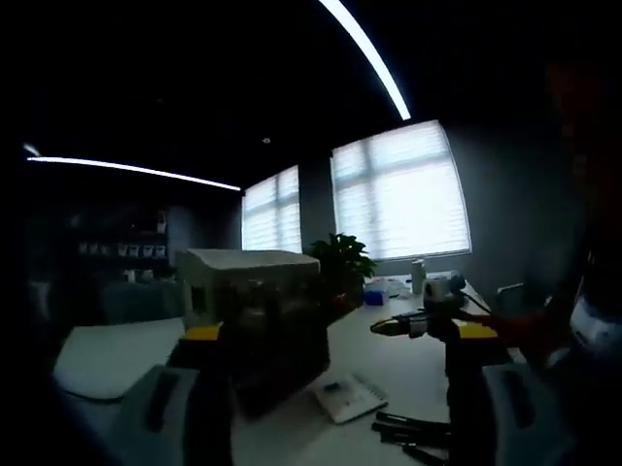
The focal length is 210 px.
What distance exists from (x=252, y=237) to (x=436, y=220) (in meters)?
3.19

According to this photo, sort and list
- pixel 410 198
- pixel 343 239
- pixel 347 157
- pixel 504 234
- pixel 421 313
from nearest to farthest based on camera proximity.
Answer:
pixel 421 313, pixel 343 239, pixel 504 234, pixel 410 198, pixel 347 157

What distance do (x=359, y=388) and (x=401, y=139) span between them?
2.73 metres

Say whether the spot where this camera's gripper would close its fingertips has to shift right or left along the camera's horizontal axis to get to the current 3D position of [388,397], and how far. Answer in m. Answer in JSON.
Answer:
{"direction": "right", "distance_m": 0.086}

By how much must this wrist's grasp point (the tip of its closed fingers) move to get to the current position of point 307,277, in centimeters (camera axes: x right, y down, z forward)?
(-4.1, 1.6, 23.1)

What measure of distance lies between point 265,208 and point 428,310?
357.2 centimetres

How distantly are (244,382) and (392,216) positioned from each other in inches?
95.91

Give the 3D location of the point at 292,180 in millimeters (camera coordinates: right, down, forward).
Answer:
(-664, -985, 3243)

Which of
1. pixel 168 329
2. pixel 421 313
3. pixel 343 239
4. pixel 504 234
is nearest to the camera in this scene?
pixel 421 313

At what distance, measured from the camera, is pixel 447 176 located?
6.757ft

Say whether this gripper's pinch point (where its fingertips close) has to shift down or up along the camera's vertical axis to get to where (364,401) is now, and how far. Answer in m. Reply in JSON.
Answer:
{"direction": "down", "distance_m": 0.187}

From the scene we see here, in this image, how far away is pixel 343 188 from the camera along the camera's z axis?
277.9 cm

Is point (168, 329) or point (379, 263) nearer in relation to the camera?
point (168, 329)

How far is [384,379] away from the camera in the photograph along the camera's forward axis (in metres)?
0.30

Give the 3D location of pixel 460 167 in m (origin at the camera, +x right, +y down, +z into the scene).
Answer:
(1.477, -0.834, 1.926)

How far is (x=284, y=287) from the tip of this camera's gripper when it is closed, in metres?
0.19

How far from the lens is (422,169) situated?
7.289ft

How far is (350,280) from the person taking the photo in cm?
30.1

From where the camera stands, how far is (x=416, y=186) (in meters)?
2.27

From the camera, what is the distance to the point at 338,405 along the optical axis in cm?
22.6

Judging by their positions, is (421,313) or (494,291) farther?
(494,291)

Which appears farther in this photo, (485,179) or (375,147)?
(375,147)

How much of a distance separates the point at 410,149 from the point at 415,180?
42.6 cm

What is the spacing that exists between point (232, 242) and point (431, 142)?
4112 millimetres

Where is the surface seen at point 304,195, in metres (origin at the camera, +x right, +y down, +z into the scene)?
(-0.423, -0.677, 3.082)

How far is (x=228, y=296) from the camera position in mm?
220

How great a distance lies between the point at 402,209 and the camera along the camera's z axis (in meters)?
2.37
